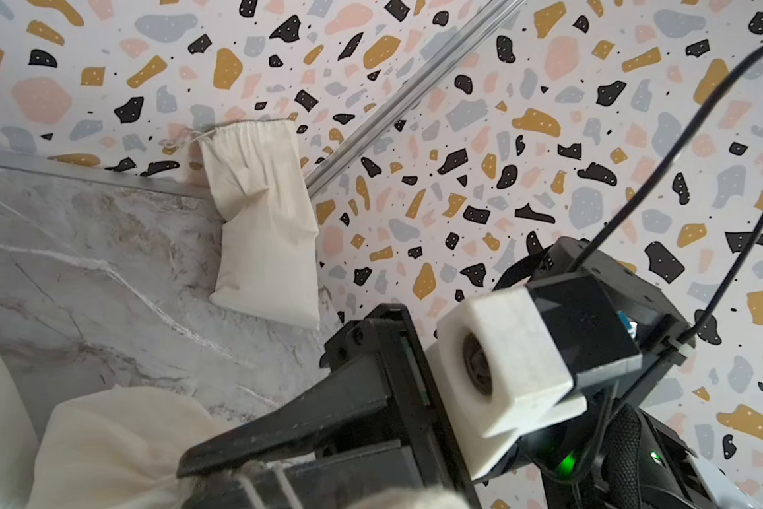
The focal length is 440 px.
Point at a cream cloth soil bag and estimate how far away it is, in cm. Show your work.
Position in the image: (268, 285)
Edge pixels: (254, 121), (268, 318)
Span in pixels = sqrt((268 - 254)^2 + (318 - 121)^2) = 197 px
Actual span: about 27.6 cm
Distance = focal length * actual span / span in pixels = 440 * 27.6 / 197 = 61.6 cm
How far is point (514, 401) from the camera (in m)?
0.123
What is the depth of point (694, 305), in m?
0.641
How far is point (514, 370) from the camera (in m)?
0.124
